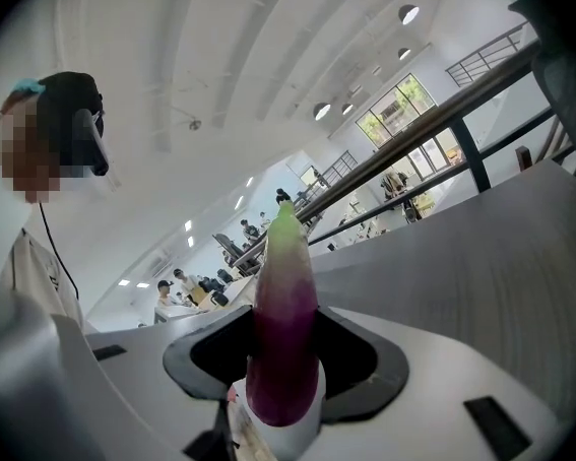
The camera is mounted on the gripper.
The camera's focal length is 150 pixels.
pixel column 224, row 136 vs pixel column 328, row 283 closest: pixel column 328, row 283
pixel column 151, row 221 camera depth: 1.91m
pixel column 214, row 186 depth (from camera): 2.71m
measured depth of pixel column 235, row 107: 2.82m
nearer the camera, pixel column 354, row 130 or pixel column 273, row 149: pixel column 273, row 149
